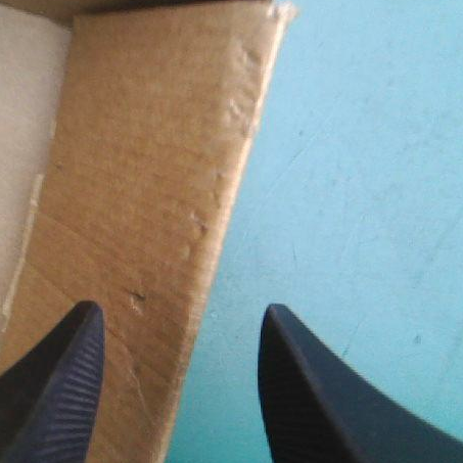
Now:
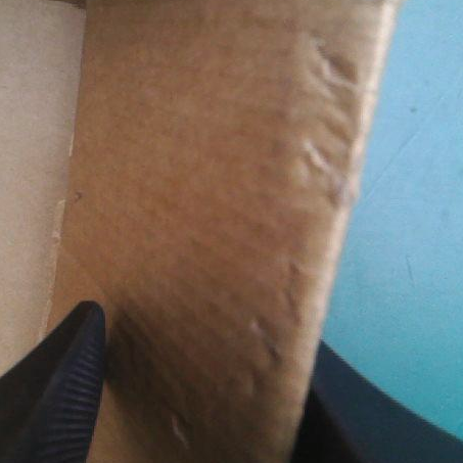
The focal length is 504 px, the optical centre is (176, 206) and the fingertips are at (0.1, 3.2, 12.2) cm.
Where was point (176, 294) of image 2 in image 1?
[139, 214]
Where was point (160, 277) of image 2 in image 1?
[128, 206]
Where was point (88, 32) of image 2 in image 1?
[73, 40]
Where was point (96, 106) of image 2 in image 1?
[79, 96]
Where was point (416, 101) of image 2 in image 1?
[303, 128]
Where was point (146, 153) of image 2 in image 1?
[122, 124]
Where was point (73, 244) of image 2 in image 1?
[51, 206]
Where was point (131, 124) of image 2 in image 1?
[110, 105]
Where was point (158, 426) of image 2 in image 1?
[120, 309]
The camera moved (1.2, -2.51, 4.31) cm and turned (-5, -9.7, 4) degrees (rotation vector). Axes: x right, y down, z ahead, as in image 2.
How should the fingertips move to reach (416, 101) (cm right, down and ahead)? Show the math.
Same point in image 1: (303, 128)
Lens distortion: small
Without the rotation = (303, 128) rotated by (5, 9.7, -4) degrees = (394, 63)
Disparity in y = 63 − 101 = -38 px
Pixels from centre = 63 − 206 = -143 px
Depth = (focal length × move down − pixels from centre × move ahead) / disparity = (504 × (-2.51) − (-143) × 4.31) / (-38) = (-1265.04 − (-616.33)) / (-38) = -648.71 / (-38) = 17.1 cm
Right of the camera = (x − centre x) × depth / focal length = (416 − 176) × 17.1 / 504 = 8.1 cm
Down from the camera = (y − centre y) × depth / focal length = (101 − 206) × 17.1 / 504 = -3.6 cm
From the fingertips = (right, down, depth) − fingertips = (8.1, -3.6, 17.1) − (0.1, 3.2, 12.2) = (8.0, -6.8, 4.9) cm
If I closed now, would that point be between the fingertips? no
